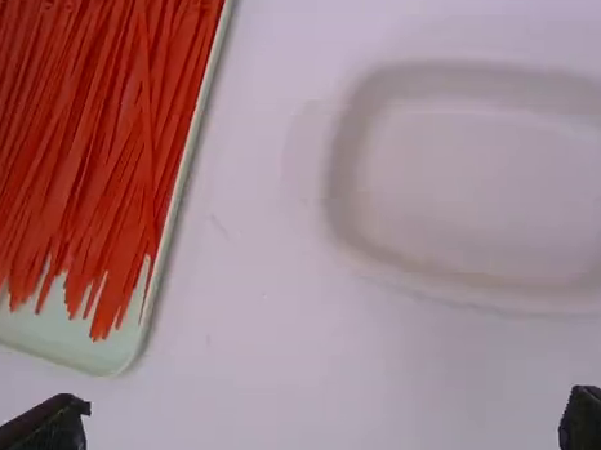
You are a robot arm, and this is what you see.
**If I'm looking through this camera, how far away is the spot at column 361, row 369?**
Around 322 mm.

**Is the gap between the camera and the spot at column 492, row 182 smaller than 200 mm?**
no

**How much extra distance from the camera does the spot at column 118, row 263 have compared with the spot at column 579, row 308?**
The spot at column 118, row 263 is farther by 123 mm.

**So is the spot at column 431, row 5 further from the camera than 600 mm, would you say?**
no

